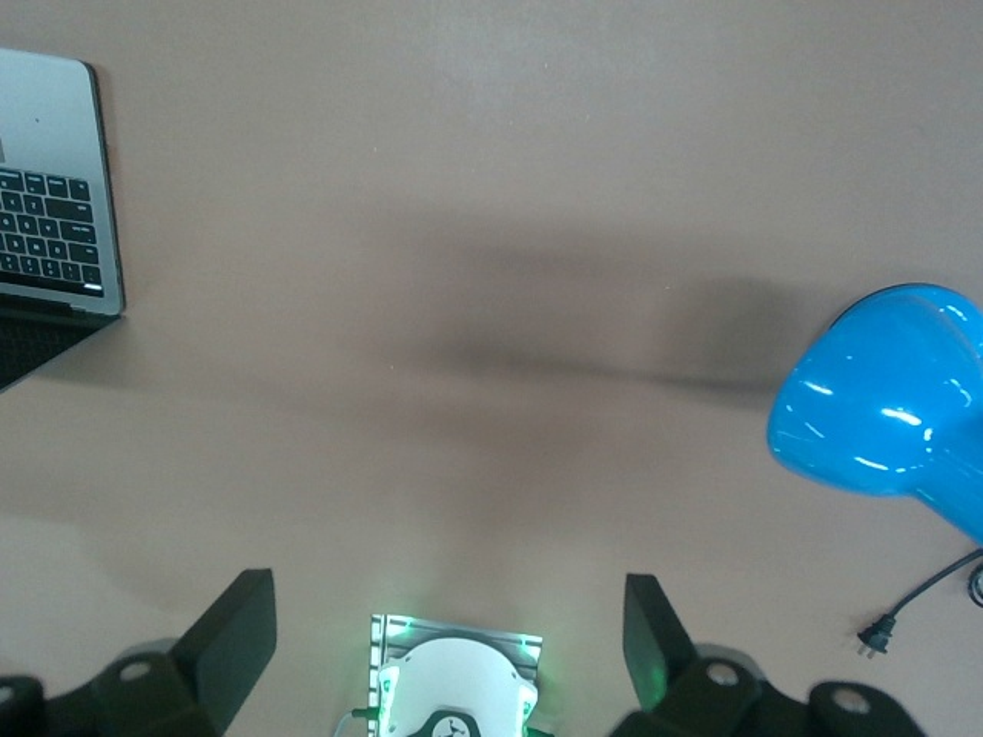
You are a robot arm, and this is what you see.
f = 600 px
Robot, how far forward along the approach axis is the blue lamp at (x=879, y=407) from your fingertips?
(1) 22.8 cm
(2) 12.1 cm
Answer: 2
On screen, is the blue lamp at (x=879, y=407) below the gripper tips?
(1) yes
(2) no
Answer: 2
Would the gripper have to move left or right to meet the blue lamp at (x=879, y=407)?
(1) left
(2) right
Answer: 2
